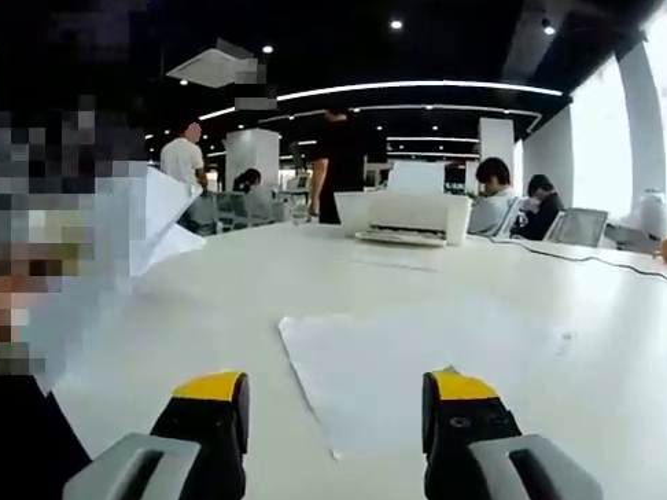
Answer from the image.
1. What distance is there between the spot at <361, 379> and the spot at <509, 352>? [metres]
0.158m
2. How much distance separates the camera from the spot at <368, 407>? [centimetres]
18.7cm
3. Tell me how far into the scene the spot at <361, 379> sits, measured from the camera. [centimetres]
22.1cm
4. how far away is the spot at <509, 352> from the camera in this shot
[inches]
9.6in
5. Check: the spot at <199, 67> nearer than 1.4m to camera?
no
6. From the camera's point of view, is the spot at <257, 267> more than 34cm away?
yes
